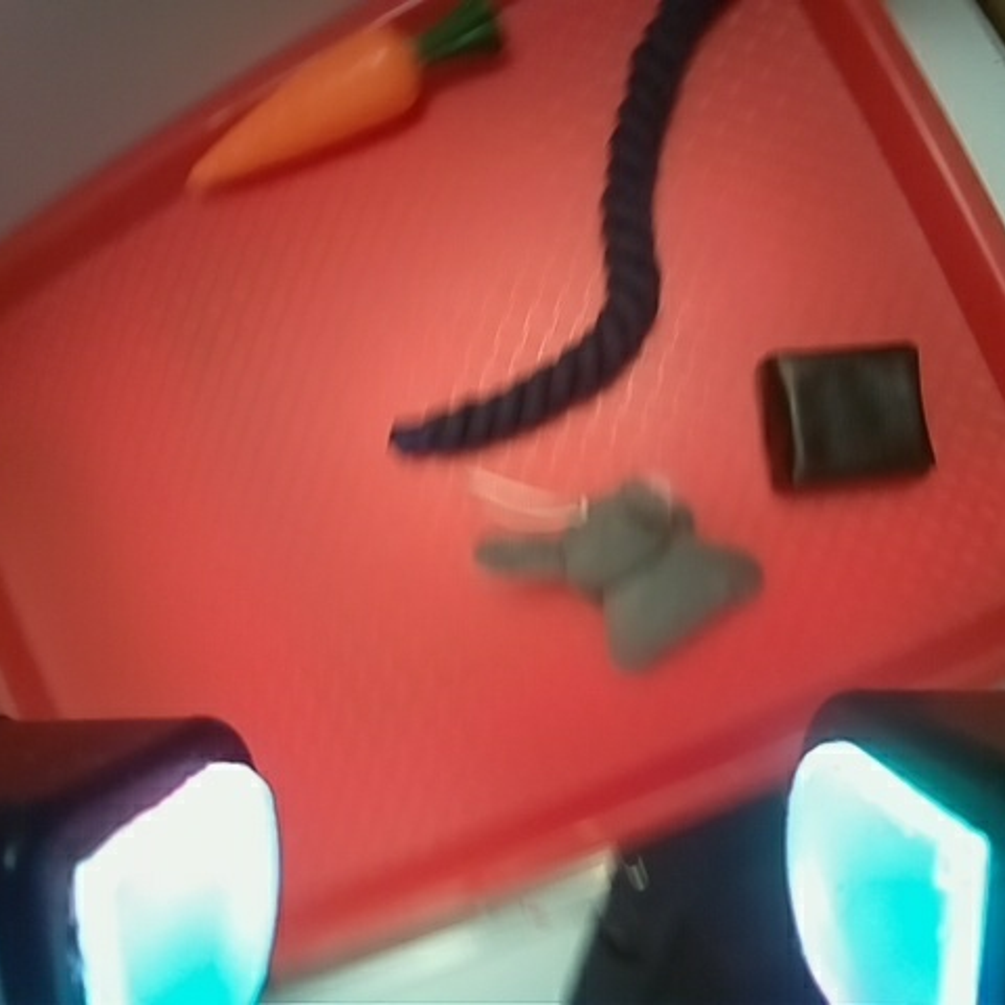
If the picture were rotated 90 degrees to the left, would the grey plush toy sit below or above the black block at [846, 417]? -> Below
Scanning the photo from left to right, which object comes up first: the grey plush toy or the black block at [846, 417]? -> The grey plush toy
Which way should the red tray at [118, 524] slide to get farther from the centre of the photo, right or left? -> Left
